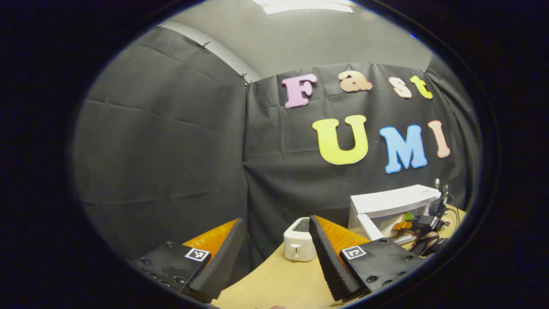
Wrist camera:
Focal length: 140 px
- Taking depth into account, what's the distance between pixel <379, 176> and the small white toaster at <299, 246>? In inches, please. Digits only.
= 24.5
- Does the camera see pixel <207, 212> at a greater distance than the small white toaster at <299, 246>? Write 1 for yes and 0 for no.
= 1
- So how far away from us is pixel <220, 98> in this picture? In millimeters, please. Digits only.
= 832
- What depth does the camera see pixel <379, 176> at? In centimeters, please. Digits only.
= 62.9
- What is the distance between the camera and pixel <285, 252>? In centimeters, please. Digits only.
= 44.1
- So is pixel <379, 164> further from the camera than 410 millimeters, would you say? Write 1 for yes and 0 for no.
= 1
